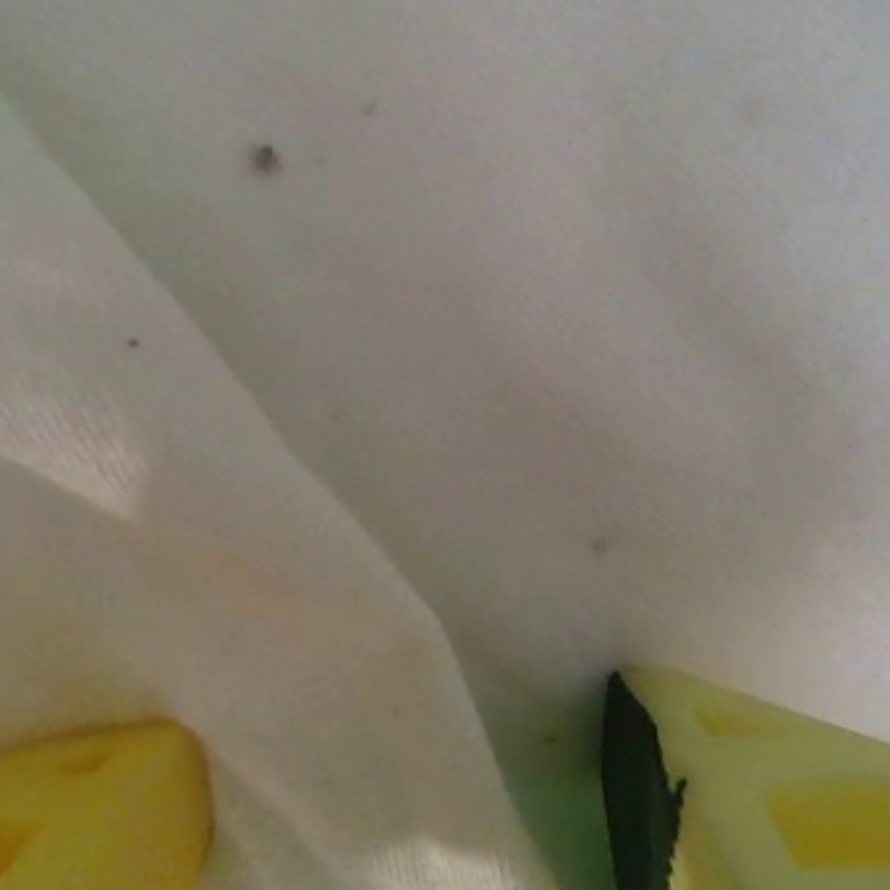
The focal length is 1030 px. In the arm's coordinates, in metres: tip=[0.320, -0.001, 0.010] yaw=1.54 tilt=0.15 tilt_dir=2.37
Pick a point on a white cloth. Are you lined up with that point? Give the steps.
White cloth: at (341, 605)
Spot straight below the gripper: (393, 726)
Gap right in the picture ≈ -0.004 m
Gap up in the picture ≈ 0.016 m
Picture right, in the arm's axes = (cos(yaw), sin(yaw)) = (cos(1.54), sin(1.54)) = (0.031, 1.000)
Picture up, in the arm's axes = (-sin(yaw), cos(yaw)) = (-1.000, 0.031)
Move = gap right × picture right + gap up × picture up = -0.004 × (0.031, 1.000) + 0.016 × (-1.000, 0.031) = (-0.016, -0.004) m
Target = tip + move = (0.320, -0.001) + (-0.016, -0.004) = (0.304, -0.005) m
Length of the move = √((-0.016)² + (-0.004)²) = 0.016 m
Lined up (within 0.02 m)? 0.016 < 0.02, so yes
